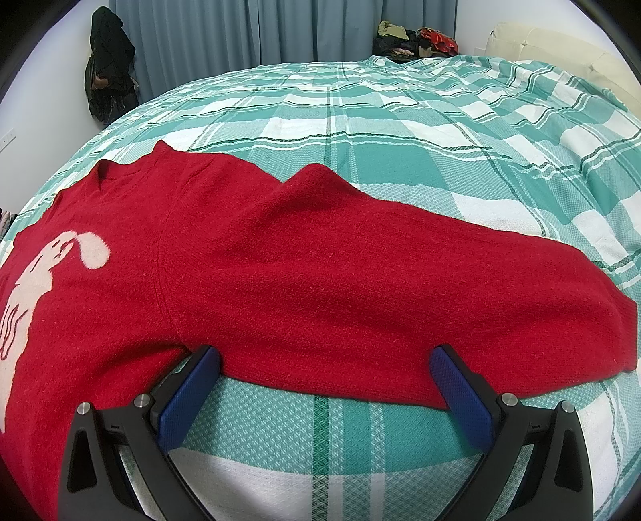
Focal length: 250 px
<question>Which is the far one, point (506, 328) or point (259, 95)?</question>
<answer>point (259, 95)</answer>
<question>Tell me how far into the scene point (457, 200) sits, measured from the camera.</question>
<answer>about 15.6 centimeters</answer>
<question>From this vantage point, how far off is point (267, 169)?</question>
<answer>about 18.7 centimeters</answer>
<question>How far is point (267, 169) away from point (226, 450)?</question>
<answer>about 19.1 centimeters</answer>
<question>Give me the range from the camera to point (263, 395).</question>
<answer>about 8.4 centimeters</answer>
